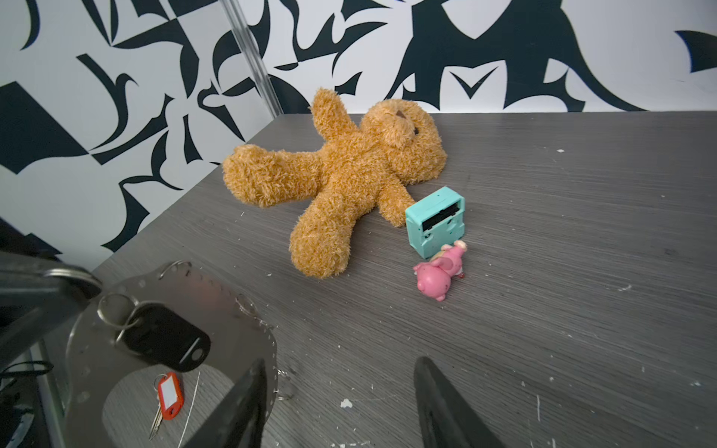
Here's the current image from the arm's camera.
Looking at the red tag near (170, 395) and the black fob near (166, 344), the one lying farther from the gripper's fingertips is the red tag.
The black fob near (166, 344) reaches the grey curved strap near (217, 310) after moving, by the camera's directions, 1 in right, 0 in up and 1 in forward.
